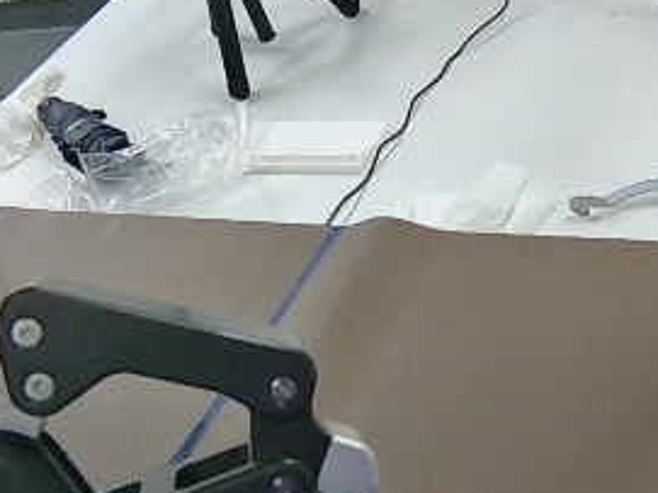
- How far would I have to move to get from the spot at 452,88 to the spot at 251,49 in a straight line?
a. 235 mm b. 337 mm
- b
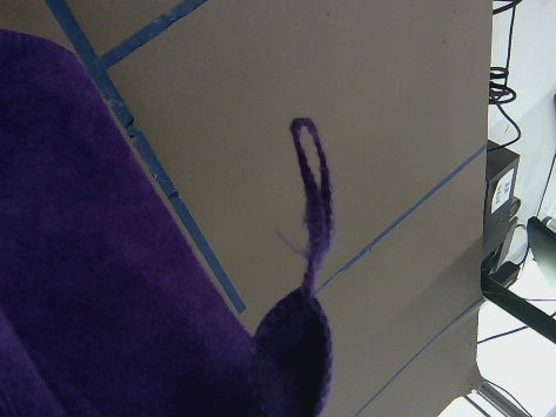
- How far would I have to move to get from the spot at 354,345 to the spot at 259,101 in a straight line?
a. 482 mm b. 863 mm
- a
